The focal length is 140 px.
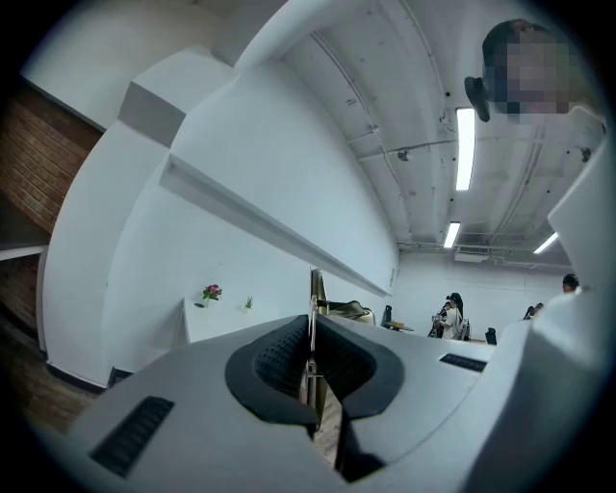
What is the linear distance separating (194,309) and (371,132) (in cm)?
249.8

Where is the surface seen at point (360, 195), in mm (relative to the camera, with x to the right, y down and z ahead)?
(788, -757, 2061)

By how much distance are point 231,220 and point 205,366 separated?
1.079 metres

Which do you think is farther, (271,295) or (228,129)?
(271,295)

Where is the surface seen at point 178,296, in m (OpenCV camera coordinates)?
(-0.834, 0.323, 0.725)

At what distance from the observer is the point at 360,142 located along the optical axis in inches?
68.52

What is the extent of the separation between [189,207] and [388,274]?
13.393ft

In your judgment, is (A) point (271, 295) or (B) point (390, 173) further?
(B) point (390, 173)

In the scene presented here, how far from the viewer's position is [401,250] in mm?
4424

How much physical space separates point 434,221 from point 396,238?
1187 mm

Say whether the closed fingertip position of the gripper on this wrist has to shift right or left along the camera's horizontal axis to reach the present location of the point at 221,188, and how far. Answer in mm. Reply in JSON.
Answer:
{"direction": "left", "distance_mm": 553}

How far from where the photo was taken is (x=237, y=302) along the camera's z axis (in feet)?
3.350

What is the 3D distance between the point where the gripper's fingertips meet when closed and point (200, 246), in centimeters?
101.2

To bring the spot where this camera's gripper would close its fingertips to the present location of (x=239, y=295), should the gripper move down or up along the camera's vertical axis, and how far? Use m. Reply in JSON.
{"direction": "down", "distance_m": 0.328}

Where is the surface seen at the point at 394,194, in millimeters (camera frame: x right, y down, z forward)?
(1631, -971, 2446)

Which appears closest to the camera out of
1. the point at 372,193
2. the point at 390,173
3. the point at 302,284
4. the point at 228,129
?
the point at 228,129

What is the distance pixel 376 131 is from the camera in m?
1.417

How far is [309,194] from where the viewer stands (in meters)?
1.298

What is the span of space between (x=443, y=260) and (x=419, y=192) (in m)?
2.758

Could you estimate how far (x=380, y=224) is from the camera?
2.803 metres

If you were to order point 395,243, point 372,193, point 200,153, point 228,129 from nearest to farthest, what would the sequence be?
1. point 200,153
2. point 228,129
3. point 372,193
4. point 395,243

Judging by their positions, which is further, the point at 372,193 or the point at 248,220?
the point at 372,193

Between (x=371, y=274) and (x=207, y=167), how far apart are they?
2713 millimetres

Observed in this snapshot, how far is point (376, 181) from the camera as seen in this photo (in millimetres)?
2315

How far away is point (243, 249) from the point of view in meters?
1.046

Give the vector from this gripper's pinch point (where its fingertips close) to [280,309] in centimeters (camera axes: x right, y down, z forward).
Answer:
(-27.4, 56.0, 121.2)

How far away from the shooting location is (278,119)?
0.993m
